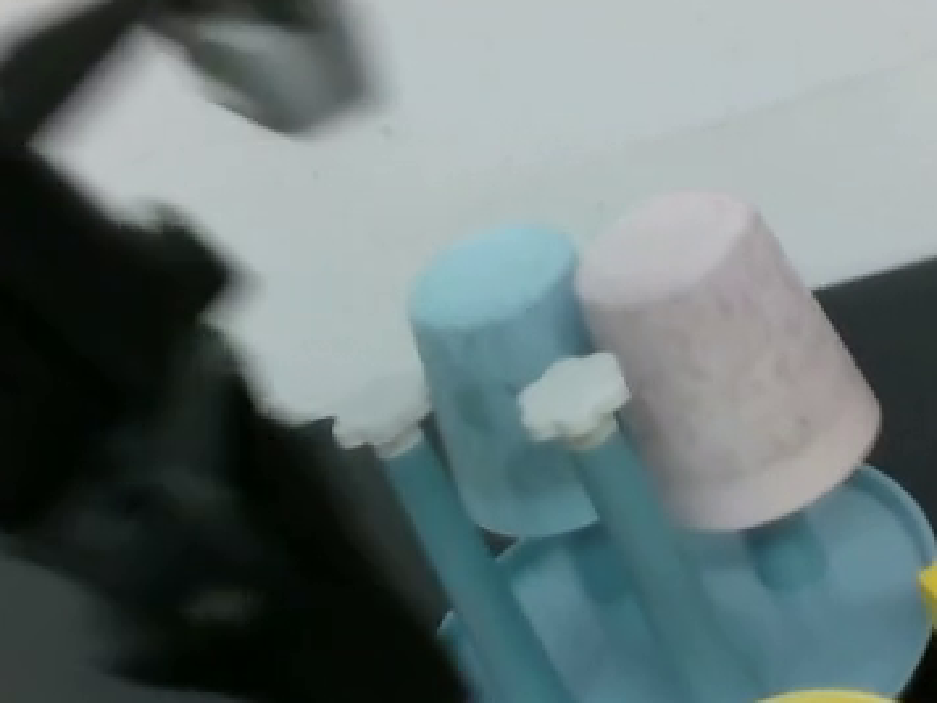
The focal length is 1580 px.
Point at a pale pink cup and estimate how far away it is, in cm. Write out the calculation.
Pixel: (722, 364)
Opposite edges: (645, 206), (802, 508)
Apparent size = sqrt((802 - 645)**2 + (508 - 206)**2) = 340 px
True size ~ 9.4 cm
Distance = focal length * true size / apparent size = 1580 * 9.4 / 340 = 43.7 cm
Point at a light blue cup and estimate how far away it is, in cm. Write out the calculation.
Pixel: (506, 364)
Opposite edges: (484, 233), (526, 538)
Apparent size = sqrt((526 - 484)**2 + (538 - 233)**2) = 308 px
True size ~ 9.0 cm
Distance = focal length * true size / apparent size = 1580 * 9.0 / 308 = 46.2 cm
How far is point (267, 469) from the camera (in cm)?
26.0
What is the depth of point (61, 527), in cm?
25.1
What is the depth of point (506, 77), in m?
0.595
